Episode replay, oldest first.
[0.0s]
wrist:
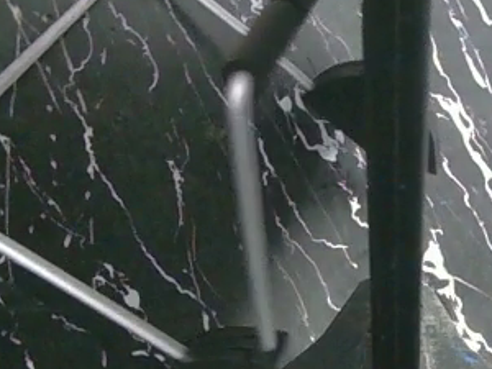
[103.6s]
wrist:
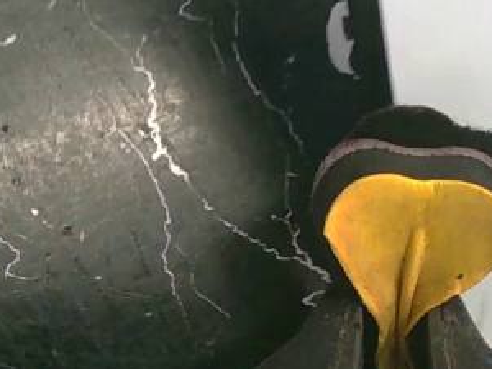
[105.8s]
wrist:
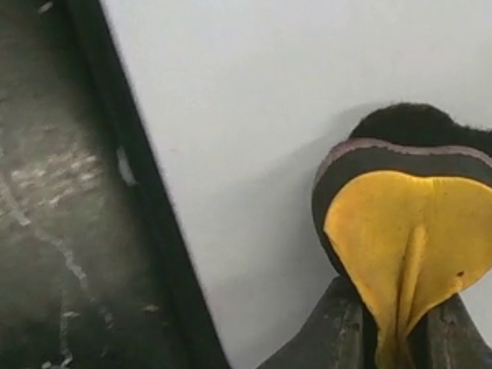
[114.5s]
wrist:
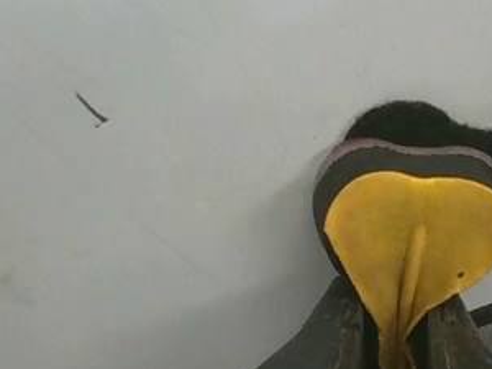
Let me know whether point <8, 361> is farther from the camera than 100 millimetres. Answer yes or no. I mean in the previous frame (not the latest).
Yes.
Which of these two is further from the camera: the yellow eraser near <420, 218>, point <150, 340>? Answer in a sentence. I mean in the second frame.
Point <150, 340> is farther.
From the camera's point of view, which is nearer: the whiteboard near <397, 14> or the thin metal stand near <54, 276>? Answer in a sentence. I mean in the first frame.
It looks like the whiteboard is nearer.
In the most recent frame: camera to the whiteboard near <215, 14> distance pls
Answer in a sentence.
The camera is 113 millimetres from the whiteboard near <215, 14>.
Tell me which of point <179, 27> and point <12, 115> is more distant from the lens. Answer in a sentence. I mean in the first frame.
I'd go with point <179, 27>.
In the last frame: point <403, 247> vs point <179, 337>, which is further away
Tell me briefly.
Probably point <179, 337>.
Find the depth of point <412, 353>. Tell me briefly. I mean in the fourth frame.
120 millimetres.
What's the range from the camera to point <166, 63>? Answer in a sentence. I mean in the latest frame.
The depth is 117 millimetres.
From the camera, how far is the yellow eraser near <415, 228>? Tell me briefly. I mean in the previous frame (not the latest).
Approximately 115 millimetres.
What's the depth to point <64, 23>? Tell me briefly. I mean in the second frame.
Roughly 171 millimetres from the viewpoint.
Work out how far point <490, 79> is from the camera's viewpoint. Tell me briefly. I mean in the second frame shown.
Approximately 135 millimetres.
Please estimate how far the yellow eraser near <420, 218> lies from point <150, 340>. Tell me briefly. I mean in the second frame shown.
Around 78 millimetres, point to point.
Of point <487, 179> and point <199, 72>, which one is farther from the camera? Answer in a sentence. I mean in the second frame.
Point <199, 72> is the more distant one.
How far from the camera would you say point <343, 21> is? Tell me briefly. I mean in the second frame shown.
Estimated at 190 millimetres.
